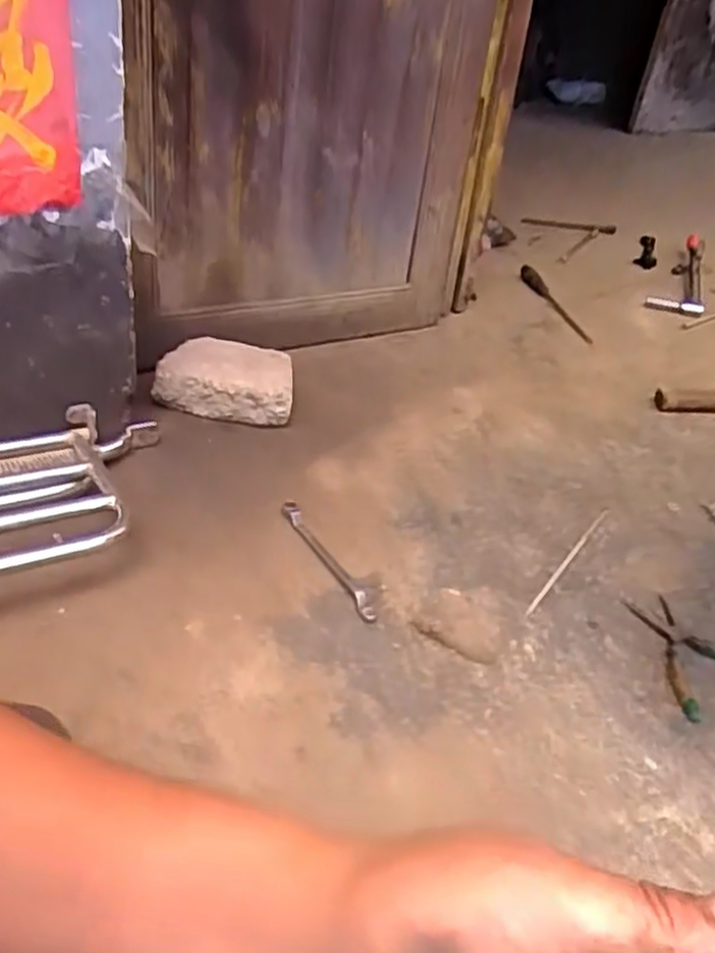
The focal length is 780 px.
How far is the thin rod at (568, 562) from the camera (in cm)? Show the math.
Opposite edges: (606, 509), (525, 616)
True size ≈ 18.0 cm
Apparent size = sqrt((606 - 525)^2 + (616 - 509)^2) = 134 px
Depth = focal length * true size / apparent size = 780 * 18.0 / 134 = 104.8 cm
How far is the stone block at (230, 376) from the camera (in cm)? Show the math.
Opposite edges: (155, 369), (293, 393)
True size ≈ 23.5 cm
Apparent size = sqrt((293 - 155)^2 + (393 - 369)^2) = 140 px
Depth = focal length * true size / apparent size = 780 * 23.5 / 140 = 130.9 cm
